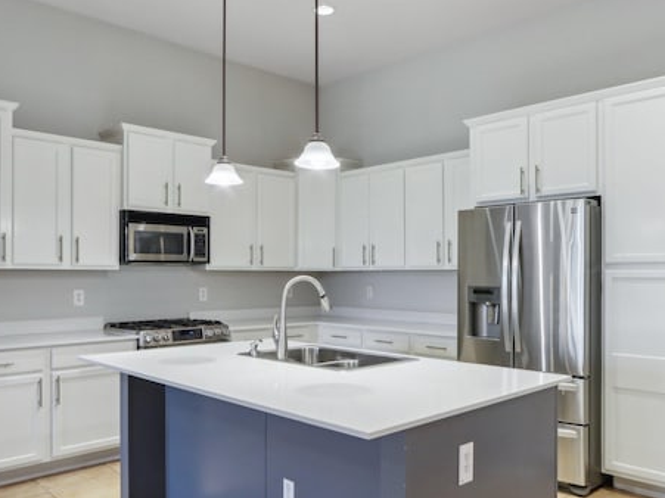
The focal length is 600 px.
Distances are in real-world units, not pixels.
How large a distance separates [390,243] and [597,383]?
78.0 inches

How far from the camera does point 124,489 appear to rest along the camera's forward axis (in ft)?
9.86

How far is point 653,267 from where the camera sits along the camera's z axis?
3.17 meters

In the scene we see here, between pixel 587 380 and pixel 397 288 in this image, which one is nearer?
pixel 587 380

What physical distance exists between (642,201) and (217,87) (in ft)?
11.5

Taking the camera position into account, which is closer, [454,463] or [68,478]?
[454,463]

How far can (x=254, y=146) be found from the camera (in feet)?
18.1

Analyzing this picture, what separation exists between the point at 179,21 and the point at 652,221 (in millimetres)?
3500

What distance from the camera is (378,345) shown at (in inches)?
180

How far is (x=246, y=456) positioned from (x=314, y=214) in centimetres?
308

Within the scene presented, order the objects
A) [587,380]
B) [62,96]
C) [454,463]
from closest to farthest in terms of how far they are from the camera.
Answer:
[454,463] → [587,380] → [62,96]

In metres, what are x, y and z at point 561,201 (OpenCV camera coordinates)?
(1.31, -0.27, 3.38)

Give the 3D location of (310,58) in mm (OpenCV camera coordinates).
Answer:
(-188, -1662, 5261)

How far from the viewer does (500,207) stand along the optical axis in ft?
12.1

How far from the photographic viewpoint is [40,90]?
13.9ft

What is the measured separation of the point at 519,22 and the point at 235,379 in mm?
3505

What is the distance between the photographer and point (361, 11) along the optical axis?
4238 mm

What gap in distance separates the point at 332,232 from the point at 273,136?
3.69ft

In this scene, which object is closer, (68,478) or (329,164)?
(329,164)

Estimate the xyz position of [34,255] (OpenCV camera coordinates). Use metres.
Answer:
(-1.88, 0.04, 3.87)

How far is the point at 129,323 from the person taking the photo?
14.6ft

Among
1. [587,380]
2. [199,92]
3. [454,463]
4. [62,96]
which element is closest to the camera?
[454,463]

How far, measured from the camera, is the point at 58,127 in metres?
4.29
